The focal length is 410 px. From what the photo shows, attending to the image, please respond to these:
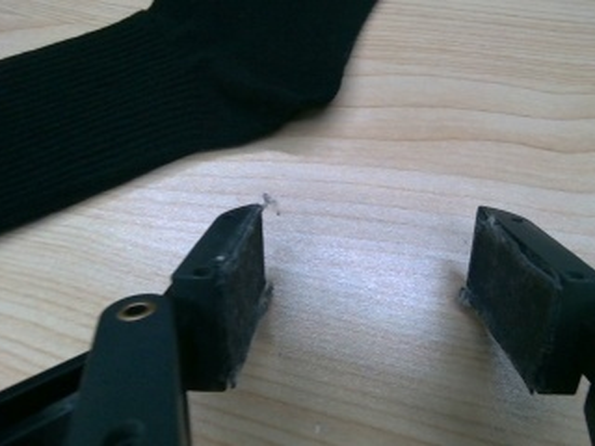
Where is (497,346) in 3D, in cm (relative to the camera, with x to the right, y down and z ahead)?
(5.0, 3.1, 9.6)

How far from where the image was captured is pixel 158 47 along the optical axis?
6.20 inches

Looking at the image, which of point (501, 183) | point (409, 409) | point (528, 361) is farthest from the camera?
point (501, 183)

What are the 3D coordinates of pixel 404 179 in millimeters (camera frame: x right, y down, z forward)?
(33, -13, 120)

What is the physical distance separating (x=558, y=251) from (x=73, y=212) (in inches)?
4.92

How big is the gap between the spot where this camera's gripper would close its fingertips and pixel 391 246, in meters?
0.007

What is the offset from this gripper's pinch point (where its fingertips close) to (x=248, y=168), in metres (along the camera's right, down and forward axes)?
(-0.034, -0.023, 0.015)

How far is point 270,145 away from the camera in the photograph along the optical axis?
0.427ft

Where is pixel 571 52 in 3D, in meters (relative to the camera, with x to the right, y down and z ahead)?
(0.103, -0.064, 0.143)

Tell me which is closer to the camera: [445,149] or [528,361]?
[528,361]

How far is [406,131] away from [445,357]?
0.235ft

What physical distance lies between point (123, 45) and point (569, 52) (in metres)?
0.169

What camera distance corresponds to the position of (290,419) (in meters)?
0.092

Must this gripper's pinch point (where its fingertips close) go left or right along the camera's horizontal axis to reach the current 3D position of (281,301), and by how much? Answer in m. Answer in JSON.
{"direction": "left", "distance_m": 0.023}

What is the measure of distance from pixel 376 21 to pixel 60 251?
0.137 meters

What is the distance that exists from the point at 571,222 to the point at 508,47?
7.6cm

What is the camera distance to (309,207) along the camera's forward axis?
0.386 ft

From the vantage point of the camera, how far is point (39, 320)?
108mm

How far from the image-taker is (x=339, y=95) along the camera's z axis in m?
0.139

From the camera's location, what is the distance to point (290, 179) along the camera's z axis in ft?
0.404

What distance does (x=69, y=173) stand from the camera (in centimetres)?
13.1

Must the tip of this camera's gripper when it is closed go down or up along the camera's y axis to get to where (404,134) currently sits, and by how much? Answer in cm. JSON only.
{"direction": "up", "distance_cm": 3.5}

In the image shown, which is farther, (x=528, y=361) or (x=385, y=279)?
(x=385, y=279)

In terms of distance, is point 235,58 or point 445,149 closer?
point 445,149

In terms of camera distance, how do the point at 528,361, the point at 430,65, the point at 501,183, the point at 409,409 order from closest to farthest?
the point at 528,361, the point at 409,409, the point at 501,183, the point at 430,65

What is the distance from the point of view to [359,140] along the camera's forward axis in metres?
0.129
